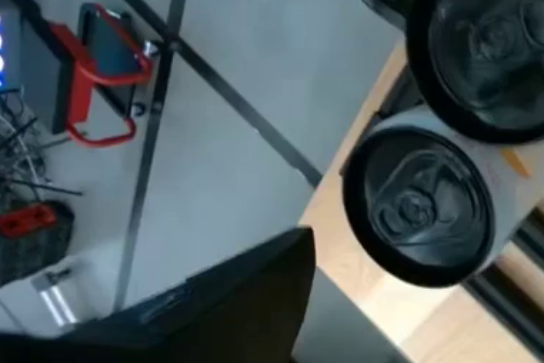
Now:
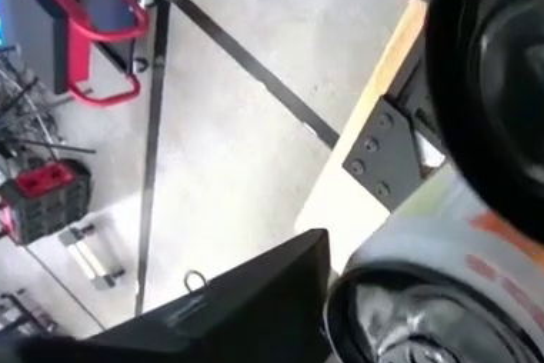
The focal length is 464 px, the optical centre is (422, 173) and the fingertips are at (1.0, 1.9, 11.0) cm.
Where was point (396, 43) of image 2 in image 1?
[381, 82]
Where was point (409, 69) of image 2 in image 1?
[396, 90]
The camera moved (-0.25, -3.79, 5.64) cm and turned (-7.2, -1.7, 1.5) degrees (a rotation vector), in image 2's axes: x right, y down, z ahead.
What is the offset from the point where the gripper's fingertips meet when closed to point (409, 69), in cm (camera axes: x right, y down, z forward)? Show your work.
Match in image 1: (396, 90)
Lens distortion: small
Corrected for the turn = (396, 90) rotated by (7.2, 1.7, -1.5) degrees = (406, 29)
Disparity in y = 29 − 69 = -40 px
Pixels from centre = 29 − 173 = -144 px
Depth = (focal length × move down − pixels from centre × move ahead) ÷ disparity = (464 × (-3.79) − (-144) × 5.64) ÷ (-40) = (-1758.56 − (-812.16)) ÷ (-40) = -946.4 ÷ (-40) = 23.7 cm
Right of the camera = (x − centre x) × depth ÷ focal length = (409 − 422) × 23.7 ÷ 464 = -0.7 cm
Down from the camera = (y − centre y) × depth ÷ focal length = (69 − 173) × 23.7 ÷ 464 = -5.3 cm
From the fingertips = (right, down, depth) − fingertips = (-0.7, -5.3, 23.7) − (1.0, 1.9, 11.0) = (-1.7, -7.2, 12.7) cm
Would closing now pinch that exact spot? no
